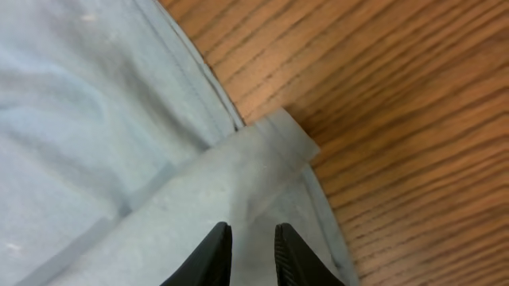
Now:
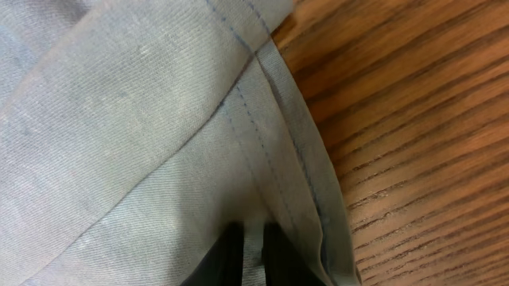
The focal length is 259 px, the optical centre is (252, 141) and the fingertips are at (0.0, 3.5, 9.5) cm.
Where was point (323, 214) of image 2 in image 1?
[338, 266]
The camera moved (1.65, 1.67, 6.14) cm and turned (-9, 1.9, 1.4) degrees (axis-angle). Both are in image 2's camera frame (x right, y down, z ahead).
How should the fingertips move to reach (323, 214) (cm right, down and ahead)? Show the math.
Match in image 1: (338, 266)
Lens distortion: small
Without the rotation = (338, 266) rotated by (9, -1.9, -1.4) degrees = (326, 216)
Shift in x = 326 - 323 = 3 px, too small to triangulate
Depth by eye ≈ 8.9 cm
Right of the camera = (x - centre x) · depth / focal length = (323 - 252) · 8.9 / 259 = 2.4 cm
Down from the camera = (y - centre y) · depth / focal length = (214 - 141) · 8.9 / 259 = 2.5 cm
From the fingertips = (right, down, depth) - fingertips = (2.4, 2.5, 8.9) - (0.0, 3.5, 9.5) = (2.4, -1.0, -0.6) cm
Would the fingertips close on that exact spot? maybe
